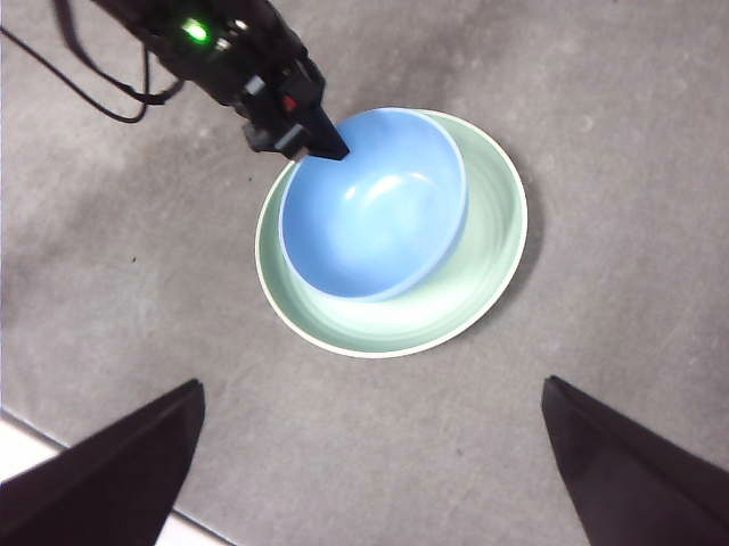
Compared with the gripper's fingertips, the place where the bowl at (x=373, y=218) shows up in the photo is higher.
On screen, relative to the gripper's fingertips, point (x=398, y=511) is lower.
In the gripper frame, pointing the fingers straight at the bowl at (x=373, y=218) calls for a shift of 0.1 cm to the left and 3.3 cm down.
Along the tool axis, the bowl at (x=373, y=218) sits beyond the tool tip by 27.7 cm.
